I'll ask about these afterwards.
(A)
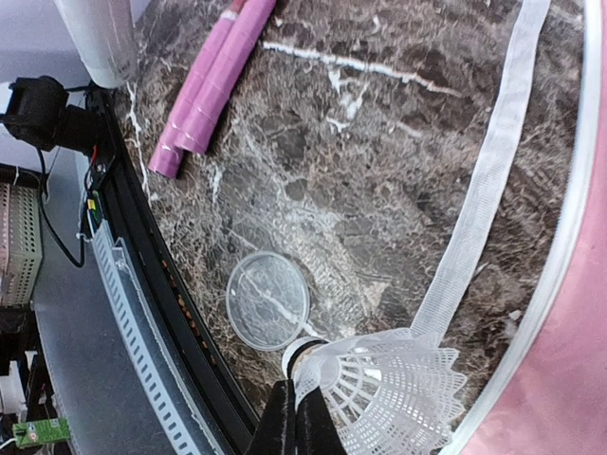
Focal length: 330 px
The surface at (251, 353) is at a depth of 218 mm.
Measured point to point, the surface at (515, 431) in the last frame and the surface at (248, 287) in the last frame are 190 mm apart.
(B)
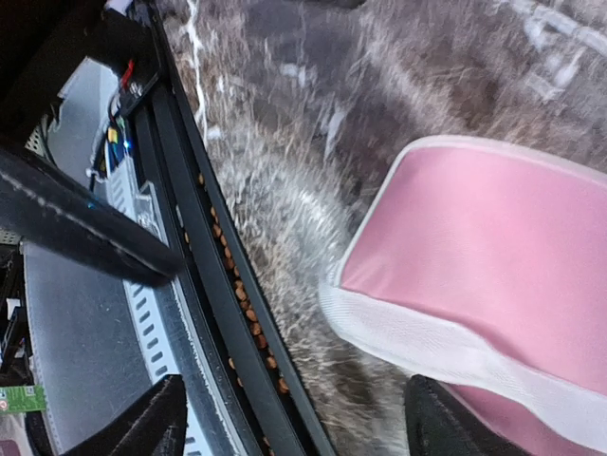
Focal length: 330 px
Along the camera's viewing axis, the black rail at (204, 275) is 200 mm out.
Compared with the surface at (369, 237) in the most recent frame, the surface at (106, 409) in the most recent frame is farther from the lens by 128 mm.
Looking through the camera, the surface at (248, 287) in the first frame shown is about 226 mm away.
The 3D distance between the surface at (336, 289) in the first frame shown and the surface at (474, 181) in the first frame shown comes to 100 mm.
